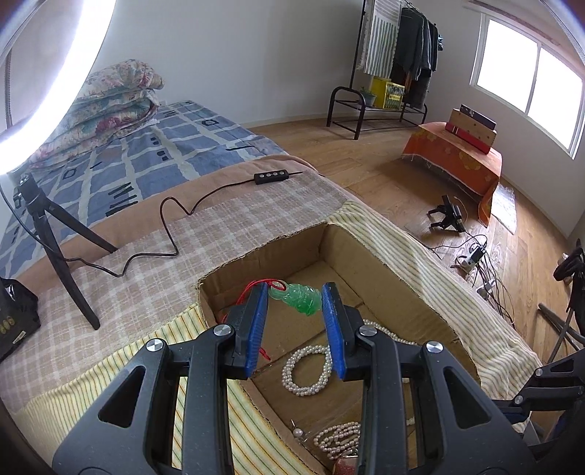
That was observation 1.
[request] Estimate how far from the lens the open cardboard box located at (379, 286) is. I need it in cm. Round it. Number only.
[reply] 23
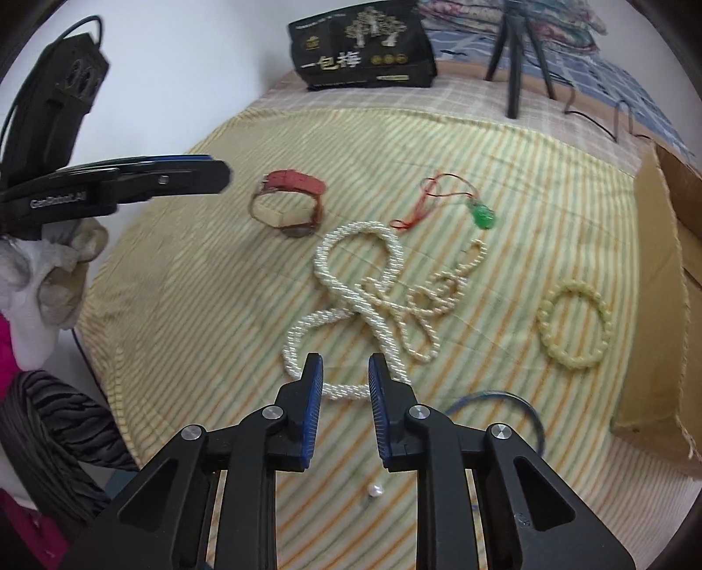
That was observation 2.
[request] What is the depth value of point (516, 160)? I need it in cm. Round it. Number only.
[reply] 19
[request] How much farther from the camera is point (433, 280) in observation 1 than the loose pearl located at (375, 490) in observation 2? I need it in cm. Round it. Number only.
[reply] 17
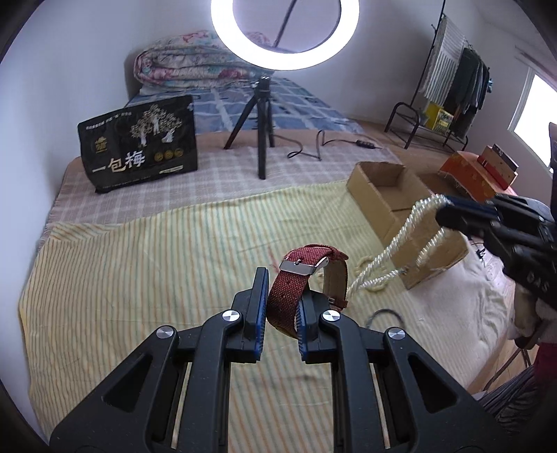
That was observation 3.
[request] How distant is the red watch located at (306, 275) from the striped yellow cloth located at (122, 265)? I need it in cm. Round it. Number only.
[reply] 27
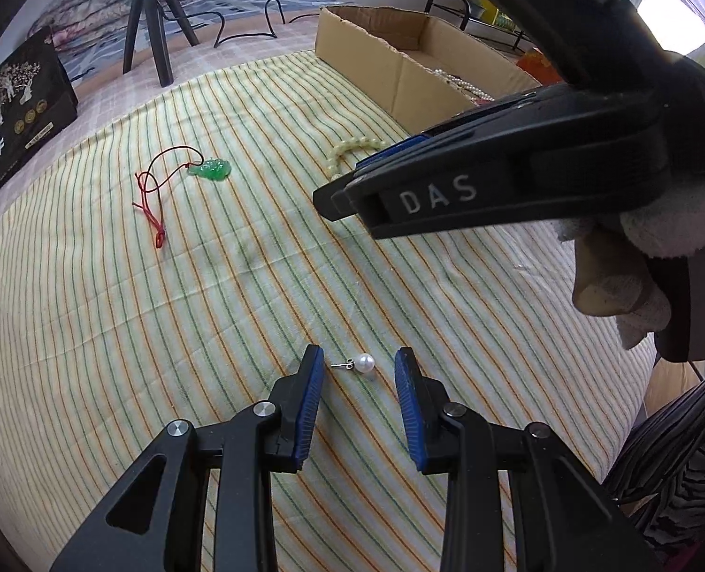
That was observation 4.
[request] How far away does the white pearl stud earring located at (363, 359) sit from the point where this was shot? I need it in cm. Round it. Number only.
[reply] 13
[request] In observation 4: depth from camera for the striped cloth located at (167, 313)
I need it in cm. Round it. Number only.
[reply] 12
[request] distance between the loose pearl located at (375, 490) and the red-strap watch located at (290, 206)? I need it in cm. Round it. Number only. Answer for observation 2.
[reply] 23
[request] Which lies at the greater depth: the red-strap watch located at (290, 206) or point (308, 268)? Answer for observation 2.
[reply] red-strap watch located at (290, 206)
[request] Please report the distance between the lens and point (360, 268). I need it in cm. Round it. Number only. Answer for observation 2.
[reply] 18
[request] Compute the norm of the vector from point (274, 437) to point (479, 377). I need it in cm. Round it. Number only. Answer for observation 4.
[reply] 11
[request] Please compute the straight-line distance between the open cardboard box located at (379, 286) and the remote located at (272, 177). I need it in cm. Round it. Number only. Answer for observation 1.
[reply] 29
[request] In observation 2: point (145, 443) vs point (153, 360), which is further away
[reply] point (153, 360)
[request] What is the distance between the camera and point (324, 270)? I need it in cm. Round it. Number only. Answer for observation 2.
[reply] 19
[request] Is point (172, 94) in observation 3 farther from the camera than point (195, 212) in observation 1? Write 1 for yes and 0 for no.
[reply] 1
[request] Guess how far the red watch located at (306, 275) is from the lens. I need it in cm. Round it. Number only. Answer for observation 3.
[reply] 10
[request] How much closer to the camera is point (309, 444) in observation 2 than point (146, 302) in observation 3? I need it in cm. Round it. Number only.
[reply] 14
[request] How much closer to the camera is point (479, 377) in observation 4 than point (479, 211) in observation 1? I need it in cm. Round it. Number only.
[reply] 91
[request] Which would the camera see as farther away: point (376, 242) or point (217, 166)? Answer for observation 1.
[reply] point (217, 166)
